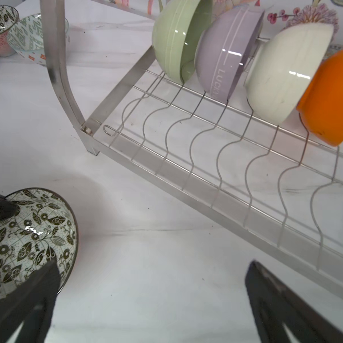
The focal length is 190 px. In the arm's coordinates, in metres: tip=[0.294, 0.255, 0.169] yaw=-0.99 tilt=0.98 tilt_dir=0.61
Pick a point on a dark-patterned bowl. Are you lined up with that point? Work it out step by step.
Dark-patterned bowl: pixel (23, 243)
Spot straight below the gripper: (154, 274)
Gap right in the image ~ -0.165 m
Gap up in the image ~ 0.033 m
Image right, in the arm's axes = (cos(yaw), sin(yaw)) = (cos(-0.99), sin(-0.99)) = (0.549, -0.836)
Image up, in the arm's axes = (-sin(yaw), cos(yaw)) = (0.836, 0.549)
Move = gap right * image right + gap up * image up = -0.165 * (0.549, -0.836) + 0.033 * (0.836, 0.549) = (-0.063, 0.156) m
Target = tip + move = (0.294, 0.255) + (-0.063, 0.156) = (0.231, 0.411) m
Distance to move = sqrt((-0.063)**2 + 0.156**2) = 0.168 m
Lined up (within 0.02 m)? 0.168 >= 0.02, so no
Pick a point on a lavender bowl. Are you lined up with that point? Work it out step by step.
Lavender bowl: pixel (225, 50)
Spot straight below the gripper: (154, 274)
Gap right in the image ~ 0.091 m
Gap up in the image ~ 0.217 m
Image right, in the arm's axes = (cos(yaw), sin(yaw)) = (cos(-0.99), sin(-0.99)) = (0.549, -0.836)
Image up, in the arm's axes = (-sin(yaw), cos(yaw)) = (0.836, 0.549)
Move = gap right * image right + gap up * image up = 0.091 * (0.549, -0.836) + 0.217 * (0.836, 0.549) = (0.231, 0.043) m
Target = tip + move = (0.294, 0.255) + (0.231, 0.043) = (0.525, 0.298) m
Distance to move = sqrt(0.231**2 + 0.043**2) = 0.235 m
Lined up (within 0.02 m)? 0.235 >= 0.02, so no
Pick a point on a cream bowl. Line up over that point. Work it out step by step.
Cream bowl: pixel (284, 74)
Spot straight below the gripper: (154, 274)
Gap right in the image ~ 0.150 m
Gap up in the image ~ 0.180 m
Image right, in the arm's axes = (cos(yaw), sin(yaw)) = (cos(-0.99), sin(-0.99)) = (0.549, -0.836)
Image up, in the arm's axes = (-sin(yaw), cos(yaw)) = (0.836, 0.549)
Move = gap right * image right + gap up * image up = 0.150 * (0.549, -0.836) + 0.180 * (0.836, 0.549) = (0.233, -0.027) m
Target = tip + move = (0.294, 0.255) + (0.233, -0.027) = (0.527, 0.228) m
Distance to move = sqrt(0.233**2 + (-0.027)**2) = 0.235 m
Already lined up (within 0.02 m)? 0.235 >= 0.02, so no
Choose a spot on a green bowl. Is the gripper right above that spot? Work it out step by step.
Green bowl: pixel (177, 36)
Spot straight below the gripper: (154, 274)
Gap right in the image ~ 0.037 m
Gap up in the image ~ 0.250 m
Image right, in the arm's axes = (cos(yaw), sin(yaw)) = (cos(-0.99), sin(-0.99)) = (0.549, -0.836)
Image up, in the arm's axes = (-sin(yaw), cos(yaw)) = (0.836, 0.549)
Move = gap right * image right + gap up * image up = 0.037 * (0.549, -0.836) + 0.250 * (0.836, 0.549) = (0.229, 0.106) m
Target = tip + move = (0.294, 0.255) + (0.229, 0.106) = (0.523, 0.361) m
Distance to move = sqrt(0.229**2 + 0.106**2) = 0.252 m
Lined up (within 0.02 m)? 0.252 >= 0.02, so no
